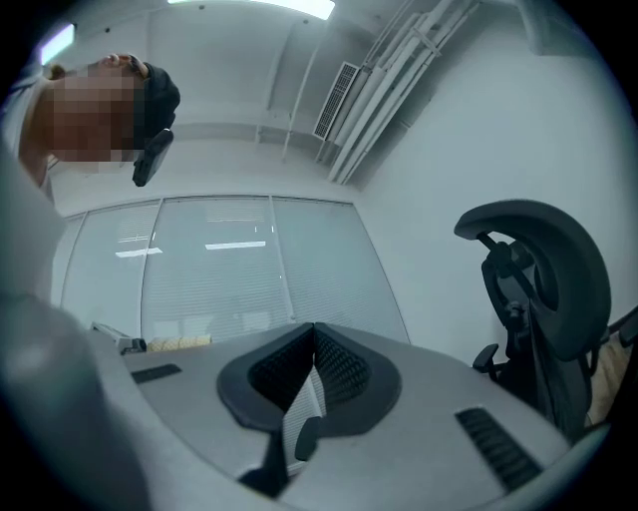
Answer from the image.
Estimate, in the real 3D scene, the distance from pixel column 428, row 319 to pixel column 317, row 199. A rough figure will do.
~1.8 metres

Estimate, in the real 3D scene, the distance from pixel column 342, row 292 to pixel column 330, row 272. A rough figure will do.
~0.2 metres

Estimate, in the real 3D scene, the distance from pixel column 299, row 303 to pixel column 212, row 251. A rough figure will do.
~0.8 metres

